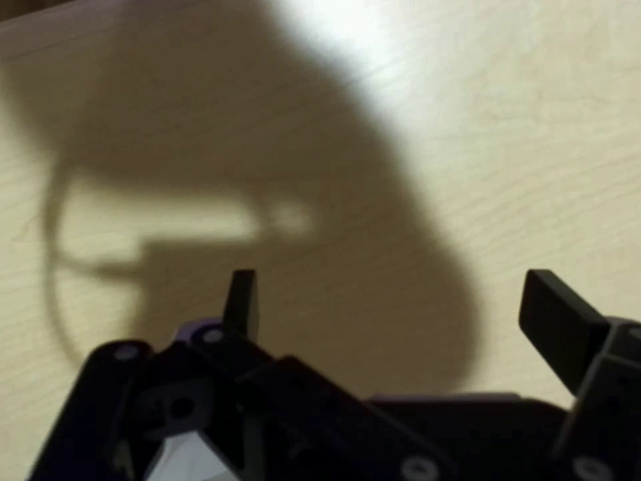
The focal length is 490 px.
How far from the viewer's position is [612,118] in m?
0.328

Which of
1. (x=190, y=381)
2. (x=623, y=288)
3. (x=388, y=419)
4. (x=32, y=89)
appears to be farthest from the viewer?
(x=623, y=288)

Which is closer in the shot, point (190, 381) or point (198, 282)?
point (190, 381)

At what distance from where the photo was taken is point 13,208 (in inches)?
12.18

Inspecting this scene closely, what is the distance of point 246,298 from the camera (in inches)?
5.33

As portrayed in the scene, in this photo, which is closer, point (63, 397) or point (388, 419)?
point (388, 419)

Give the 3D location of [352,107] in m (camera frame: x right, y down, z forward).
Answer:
(0.020, -0.085, 0.315)

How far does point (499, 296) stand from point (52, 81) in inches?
12.72

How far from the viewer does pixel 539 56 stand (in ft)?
1.043

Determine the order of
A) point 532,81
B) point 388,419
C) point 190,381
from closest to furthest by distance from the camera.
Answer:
point 388,419 < point 190,381 < point 532,81

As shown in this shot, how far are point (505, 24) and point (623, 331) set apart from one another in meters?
0.251

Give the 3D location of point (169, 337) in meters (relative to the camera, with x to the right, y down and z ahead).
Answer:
(-0.103, 0.067, 0.332)

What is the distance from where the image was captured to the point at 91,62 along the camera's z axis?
0.299 metres

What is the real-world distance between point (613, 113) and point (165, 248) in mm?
307

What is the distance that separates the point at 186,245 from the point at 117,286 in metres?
0.055

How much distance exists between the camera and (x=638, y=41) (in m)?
0.322

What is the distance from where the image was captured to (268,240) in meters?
0.325

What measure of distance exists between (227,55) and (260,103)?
0.035 m

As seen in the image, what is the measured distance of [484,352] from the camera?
13.69 inches

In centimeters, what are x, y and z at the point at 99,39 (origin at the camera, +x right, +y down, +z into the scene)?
(-13.6, -12.4, 29.7)

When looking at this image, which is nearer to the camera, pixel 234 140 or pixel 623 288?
pixel 234 140

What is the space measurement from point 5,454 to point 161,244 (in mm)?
190

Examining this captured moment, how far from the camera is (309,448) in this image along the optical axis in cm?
8.0
